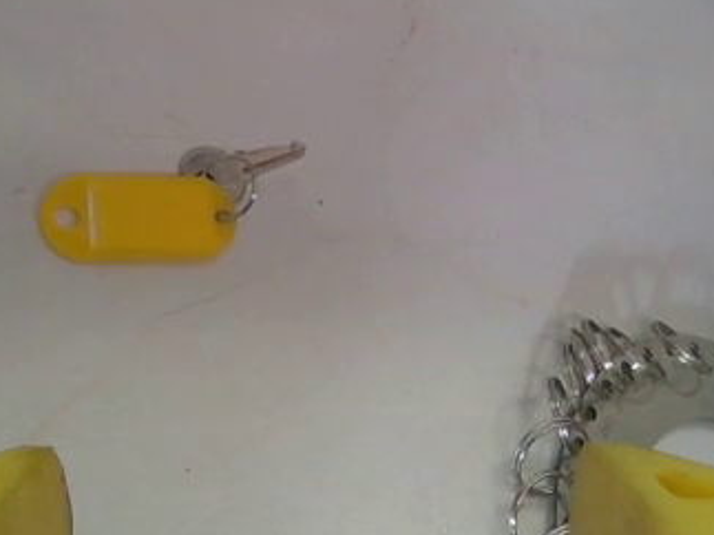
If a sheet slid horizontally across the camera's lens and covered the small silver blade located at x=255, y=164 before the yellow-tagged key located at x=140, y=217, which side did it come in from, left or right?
right
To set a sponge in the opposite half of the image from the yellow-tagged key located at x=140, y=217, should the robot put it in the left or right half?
right
